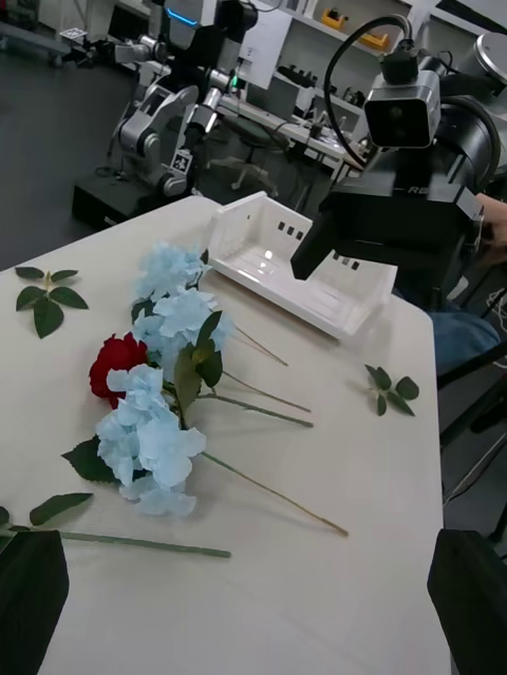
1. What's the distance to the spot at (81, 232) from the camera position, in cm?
225.0 centimeters
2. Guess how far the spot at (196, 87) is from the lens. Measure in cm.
202.9 centimeters
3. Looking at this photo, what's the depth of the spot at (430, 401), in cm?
76.6 centimeters
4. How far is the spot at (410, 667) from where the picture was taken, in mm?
394 millimeters
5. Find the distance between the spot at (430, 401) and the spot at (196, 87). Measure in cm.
195.1 centimeters
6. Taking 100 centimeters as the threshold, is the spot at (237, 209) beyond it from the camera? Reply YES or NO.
NO
